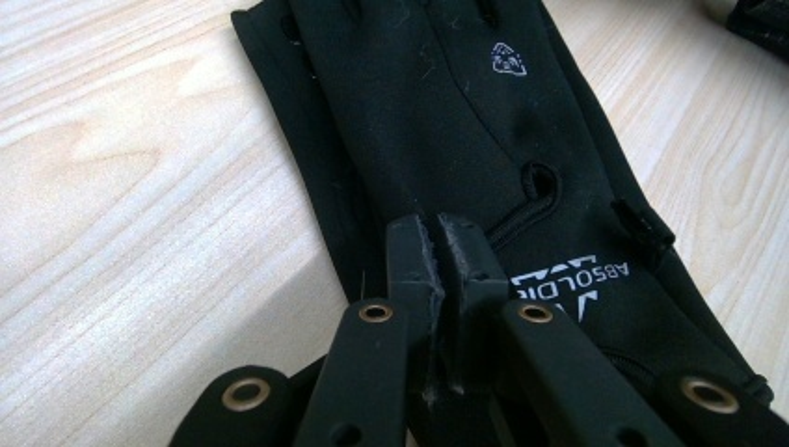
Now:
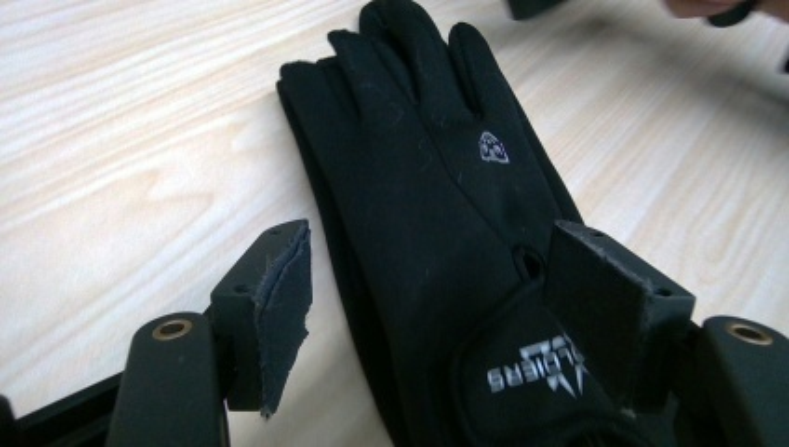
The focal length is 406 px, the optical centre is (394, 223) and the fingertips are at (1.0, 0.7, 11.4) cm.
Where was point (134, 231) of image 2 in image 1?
[58, 201]
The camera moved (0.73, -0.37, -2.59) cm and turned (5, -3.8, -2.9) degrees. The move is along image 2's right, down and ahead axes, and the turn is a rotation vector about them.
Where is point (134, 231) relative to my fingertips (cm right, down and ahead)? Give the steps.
Same point in image 1: (58, 201)
Lens distortion: small
With the camera's turn undone = (58, 201) rotated by (-5, 3.8, 2.9) degrees = (102, 221)
Parallax in x = 102 − 134 = -32 px
Pixels from centre = 102 − 394 = -292 px
Depth = (focal length × move right − pixels from centre × move ahead) / parallax = (406 × 0.73 − (-292) × (-2.59)) / (-32) = (296.38 − 756.28) / (-32) = -459.9 / (-32) = 14.4 cm
Right of the camera = (x − centre x) × depth / focal length = (134 − 394) × 14.4 / 406 = -9.2 cm
Down from the camera = (y − centre y) × depth / focal length = (231 − 223) × 14.4 / 406 = 0.3 cm
Offset = (right, down, depth) − fingertips = (-9.2, 0.3, 14.4) − (1.0, 0.7, 11.4) = (-10.2, -0.4, 3.0) cm
Between the fingers? no
